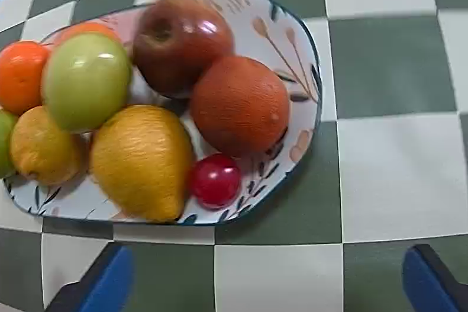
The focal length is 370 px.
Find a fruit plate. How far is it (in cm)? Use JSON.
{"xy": [270, 34], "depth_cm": 23.5}
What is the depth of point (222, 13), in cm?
24.7
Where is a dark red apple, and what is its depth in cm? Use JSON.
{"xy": [178, 37], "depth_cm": 19.6}
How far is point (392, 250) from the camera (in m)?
0.206
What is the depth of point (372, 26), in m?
0.240
